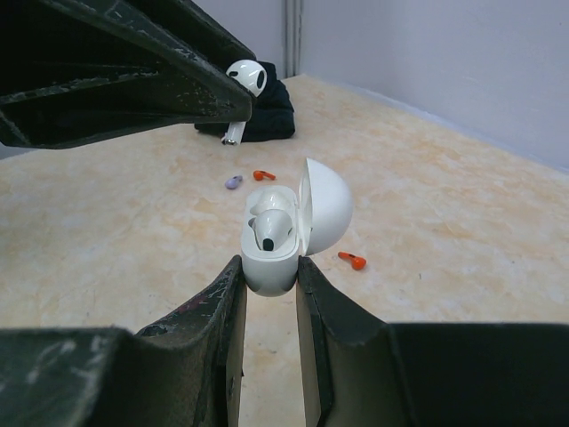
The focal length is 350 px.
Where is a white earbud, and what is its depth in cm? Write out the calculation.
Pixel: (273, 222)
Endpoints: (255, 234), (292, 224)
Apparent size = √((292 − 255)² + (234 − 224)²) = 38 px
Actual size ≈ 1.3 cm
Distance from the camera = focal length × actual size / apparent size = 350 × 1.3 / 38 = 12.0 cm
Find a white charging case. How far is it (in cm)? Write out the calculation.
Pixel: (321, 217)
Endpoints: (243, 268), (337, 173)
Apparent size = √((337 − 243)² + (268 − 173)²) = 134 px
Actual size ≈ 4.7 cm
Distance from the camera = focal length × actual size / apparent size = 350 × 4.7 / 134 = 12.3 cm
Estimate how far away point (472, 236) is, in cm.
41.4
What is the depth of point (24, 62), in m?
0.104
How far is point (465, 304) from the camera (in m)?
0.339
